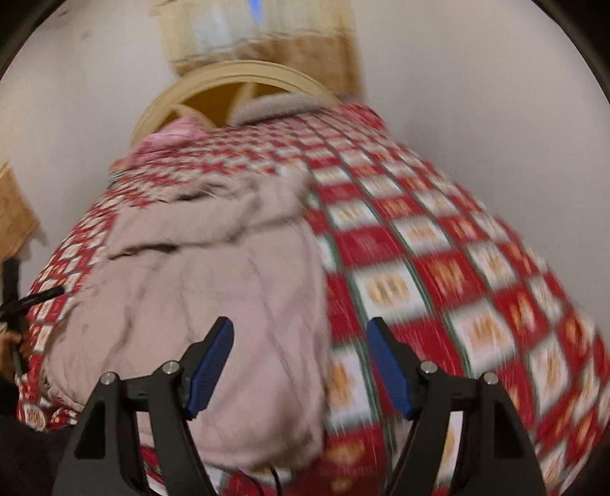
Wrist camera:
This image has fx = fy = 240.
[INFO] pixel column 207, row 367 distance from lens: 7.5 centimetres
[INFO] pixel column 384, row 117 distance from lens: 151.8 centimetres
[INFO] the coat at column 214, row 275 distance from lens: 29.9 centimetres
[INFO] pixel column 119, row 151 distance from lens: 138.3 centimetres
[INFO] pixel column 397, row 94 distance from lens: 135.8 centimetres
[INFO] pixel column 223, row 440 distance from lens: 15.1 centimetres
